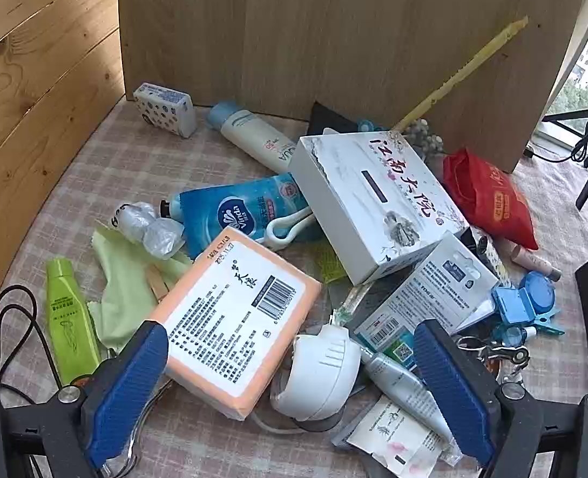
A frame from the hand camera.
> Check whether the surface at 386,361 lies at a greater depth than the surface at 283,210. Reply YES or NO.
NO.
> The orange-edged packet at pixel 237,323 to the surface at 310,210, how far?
4.7 in.
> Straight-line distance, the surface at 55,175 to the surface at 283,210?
10.7 in.
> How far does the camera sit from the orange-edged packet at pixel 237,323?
7.9 in.
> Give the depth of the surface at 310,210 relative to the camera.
11.0 in.
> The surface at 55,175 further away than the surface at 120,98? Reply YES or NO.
NO.
